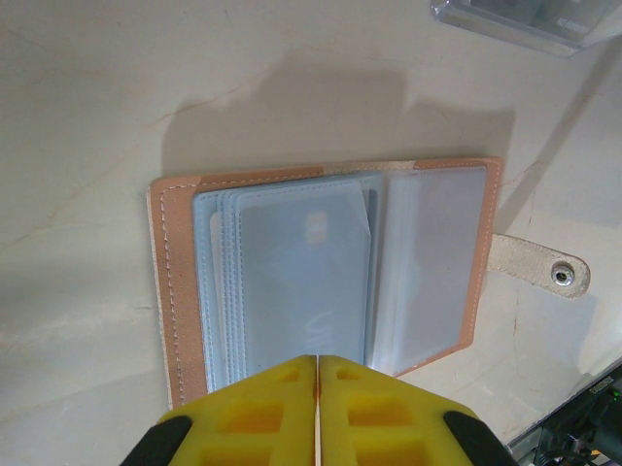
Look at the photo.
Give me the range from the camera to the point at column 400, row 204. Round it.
Estimated at 15cm.

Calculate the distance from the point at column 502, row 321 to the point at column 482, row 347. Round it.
About 2cm, straight-line.

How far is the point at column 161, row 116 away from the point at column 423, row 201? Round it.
11cm or so.

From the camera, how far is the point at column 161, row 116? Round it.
About 11cm from the camera.

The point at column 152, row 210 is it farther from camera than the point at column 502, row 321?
no

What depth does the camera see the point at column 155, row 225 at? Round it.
The point at column 155, row 225 sits about 11cm away.

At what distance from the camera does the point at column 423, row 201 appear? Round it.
I'd say 16cm.

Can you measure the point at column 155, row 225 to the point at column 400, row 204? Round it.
Just about 9cm.

